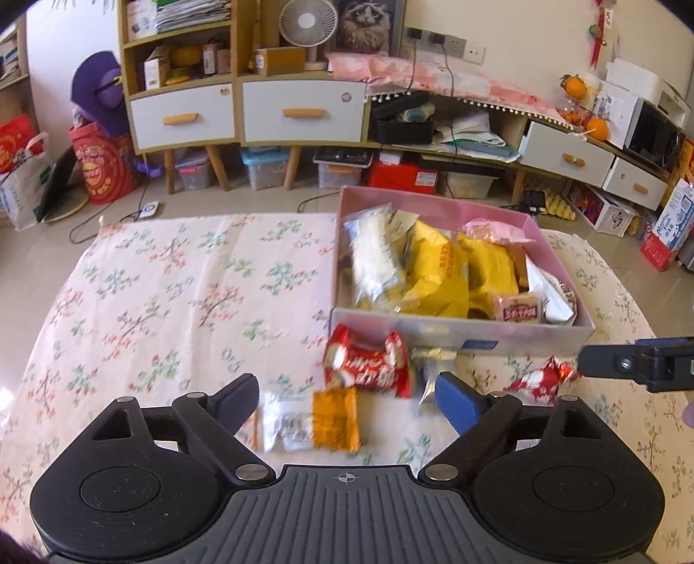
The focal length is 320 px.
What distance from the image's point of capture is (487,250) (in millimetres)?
305

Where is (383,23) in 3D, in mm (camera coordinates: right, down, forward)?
(121, -956, 808)

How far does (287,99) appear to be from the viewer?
80.0cm

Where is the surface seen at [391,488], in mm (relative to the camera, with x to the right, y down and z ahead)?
(9, 37, 56)

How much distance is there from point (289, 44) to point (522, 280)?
1.01 metres

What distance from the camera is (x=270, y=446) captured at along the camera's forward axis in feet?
0.66

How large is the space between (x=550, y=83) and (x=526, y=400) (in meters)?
1.40

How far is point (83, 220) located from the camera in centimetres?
90.9

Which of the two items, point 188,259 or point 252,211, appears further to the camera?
point 252,211

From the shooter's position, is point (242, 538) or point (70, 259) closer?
point (242, 538)

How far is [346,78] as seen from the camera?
2.519 feet

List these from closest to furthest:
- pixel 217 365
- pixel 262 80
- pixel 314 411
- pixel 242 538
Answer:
pixel 242 538 < pixel 314 411 < pixel 217 365 < pixel 262 80

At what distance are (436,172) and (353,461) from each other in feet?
3.35

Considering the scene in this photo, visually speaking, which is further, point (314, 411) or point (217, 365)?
point (217, 365)

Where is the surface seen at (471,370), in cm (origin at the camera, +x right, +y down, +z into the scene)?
(10.4, 5.9, 25.6)

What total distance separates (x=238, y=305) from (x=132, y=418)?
8.83 inches

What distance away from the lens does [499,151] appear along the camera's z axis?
0.92 meters

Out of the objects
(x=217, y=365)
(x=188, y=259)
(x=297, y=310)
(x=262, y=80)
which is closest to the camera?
(x=217, y=365)

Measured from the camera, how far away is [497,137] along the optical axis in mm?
937

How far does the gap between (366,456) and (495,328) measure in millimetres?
138

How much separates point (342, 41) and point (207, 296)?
1062 millimetres

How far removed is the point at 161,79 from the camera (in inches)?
27.90

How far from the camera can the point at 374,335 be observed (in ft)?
0.80
